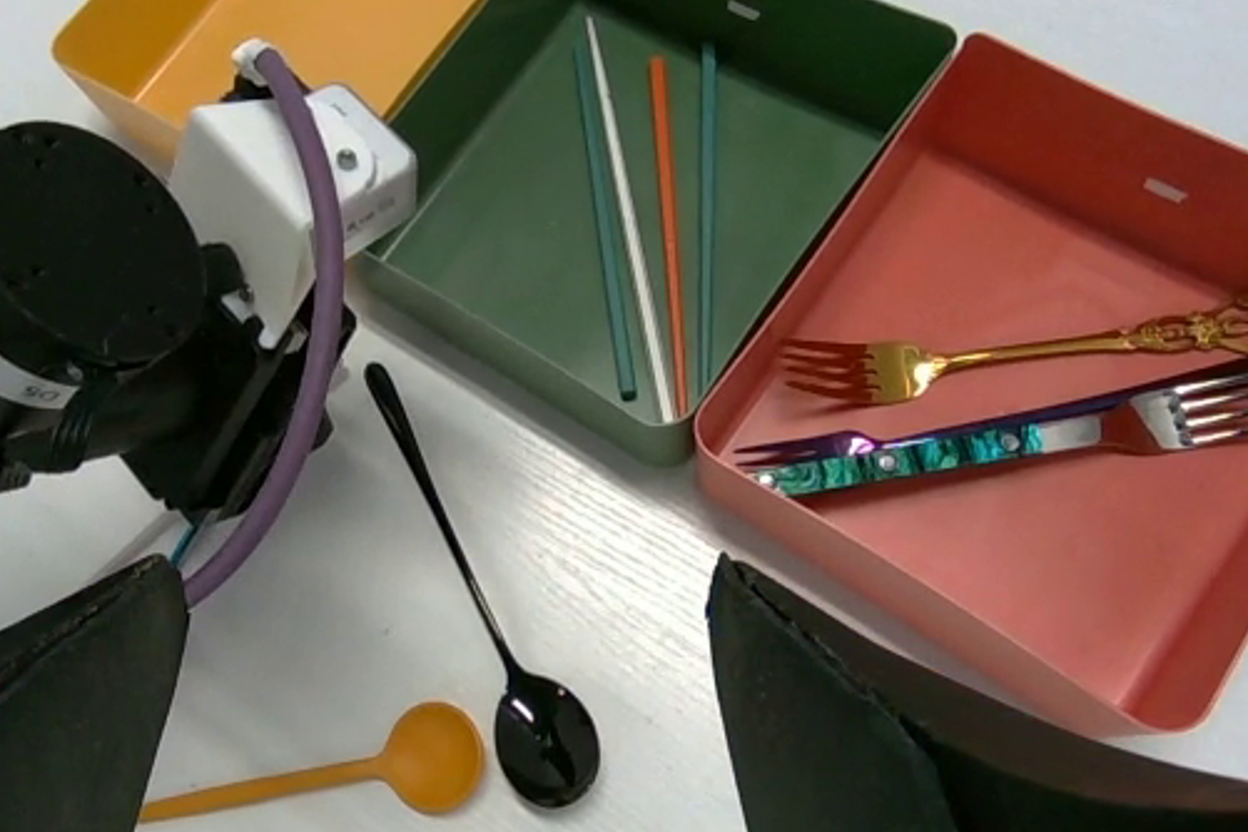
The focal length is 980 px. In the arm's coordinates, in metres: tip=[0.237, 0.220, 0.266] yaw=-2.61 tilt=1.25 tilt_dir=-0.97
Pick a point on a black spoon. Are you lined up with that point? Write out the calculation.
Black spoon: at (549, 751)
Going straight down, the gripper lands at: (594, 733)
Gap right in the image ≈ -0.017 m
Gap up in the image ≈ -0.006 m
Image right, in the arm's axes = (cos(yaw), sin(yaw)) = (cos(-2.61), sin(-2.61)) = (-0.862, -0.507)
Image up, in the arm's axes = (-sin(yaw), cos(yaw)) = (0.507, -0.862)
Move = gap right × image right + gap up × image up = -0.017 × (-0.862, -0.507) + (-0.006) × (0.507, -0.862) = (0.012, 0.014) m
New position = tip + move = (0.237, 0.220) + (0.012, 0.014) = (0.249, 0.234) m
Distance to move = √(0.012² + 0.014²) = 0.018 m
Lined up (within 0.02 m)? 0.018 < 0.02, so yes
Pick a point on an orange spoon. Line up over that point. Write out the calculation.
Orange spoon: at (432, 758)
Going straight down, the gripper lands at: (594, 733)
Gap right in the image ≈ -0.064 m
Gap up in the image ≈ -0.008 m
Image right, in the arm's axes = (cos(yaw), sin(yaw)) = (cos(-2.61), sin(-2.61)) = (-0.862, -0.507)
Image up, in the arm's axes = (-sin(yaw), cos(yaw)) = (0.507, -0.862)
Move = gap right × image right + gap up × image up = -0.064 × (-0.862, -0.507) + (-0.008) × (0.507, -0.862) = (0.051, 0.039) m
New position = tip + move = (0.237, 0.220) + (0.051, 0.039) = (0.288, 0.259) m
Distance to move = √(0.051² + 0.039²) = 0.064 m
Lined up before moving (within 0.02 m)? 0.064 ≥ 0.02, so no
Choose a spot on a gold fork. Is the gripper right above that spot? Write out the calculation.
Gold fork: at (860, 372)
Going straight down, the gripper lands at: (594, 733)
Gap right in the image ≈ 0.112 m
Gap up in the image ≈ 0.144 m
Image right, in the arm's axes = (cos(yaw), sin(yaw)) = (cos(-2.61), sin(-2.61)) = (-0.862, -0.507)
Image up, in the arm's axes = (-sin(yaw), cos(yaw)) = (0.507, -0.862)
Move = gap right × image right + gap up × image up = 0.112 × (-0.862, -0.507) + 0.144 × (0.507, -0.862) = (-0.024, -0.181) m
New position = tip + move = (0.237, 0.220) + (-0.024, -0.181) = (0.213, 0.039) m
Distance to move = √((-0.024)² + (-0.181)²) = 0.183 m
Lined up (within 0.02 m)? 0.183 ≥ 0.02, so no
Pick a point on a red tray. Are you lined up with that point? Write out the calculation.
Red tray: at (1037, 208)
Going straight down, the gripper lands at: (594, 733)
Gap right in the image ≈ 0.194 m
Gap up in the image ≈ 0.216 m
Image right, in the arm's axes = (cos(yaw), sin(yaw)) = (cos(-2.61), sin(-2.61)) = (-0.862, -0.507)
Image up, in the arm's axes = (-sin(yaw), cos(yaw)) = (0.507, -0.862)
Move = gap right × image right + gap up × image up = 0.194 × (-0.862, -0.507) + 0.216 × (0.507, -0.862) = (-0.058, -0.285) m
New position = tip + move = (0.237, 0.220) + (-0.058, -0.285) = (0.179, -0.065) m
Distance to move = √((-0.058)² + (-0.285)²) = 0.291 m
Lined up (within 0.02 m)? 0.291 ≥ 0.02, so no
